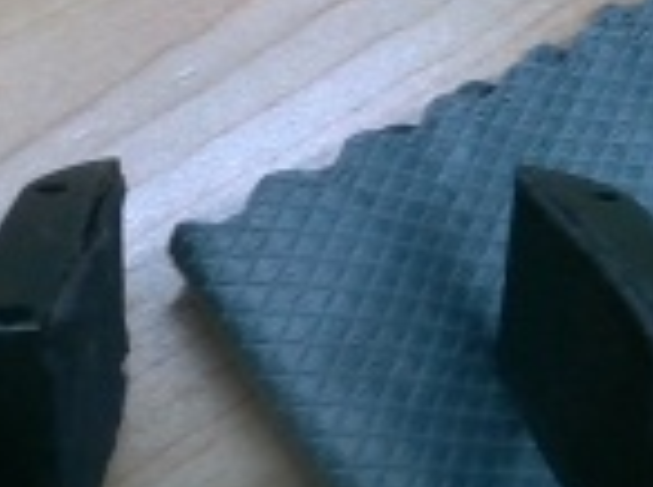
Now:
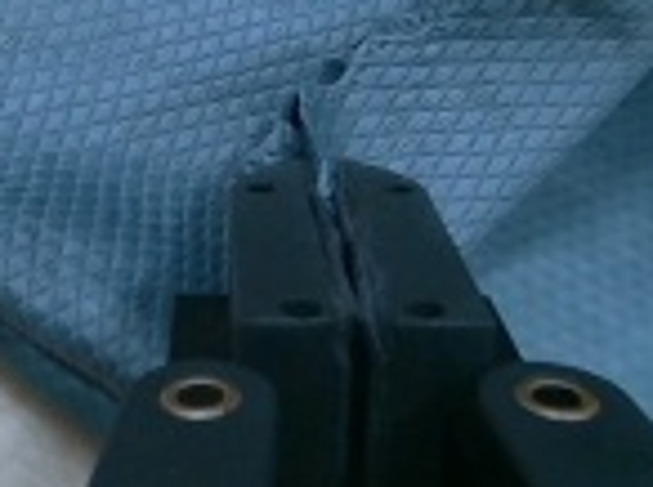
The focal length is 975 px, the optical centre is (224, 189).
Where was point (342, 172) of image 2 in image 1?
moved
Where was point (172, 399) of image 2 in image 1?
on the gripper
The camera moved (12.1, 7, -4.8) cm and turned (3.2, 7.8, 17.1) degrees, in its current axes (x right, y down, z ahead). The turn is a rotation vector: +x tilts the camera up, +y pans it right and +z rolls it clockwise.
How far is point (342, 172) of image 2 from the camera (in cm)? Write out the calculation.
In image 1: it moved, so can't triangulate
Estimated depth ≈ 10.0 cm
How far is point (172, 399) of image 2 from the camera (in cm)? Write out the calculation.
In image 1: it moves with the camera, so can't triangulate
Estimated depth ≈ 7.1 cm
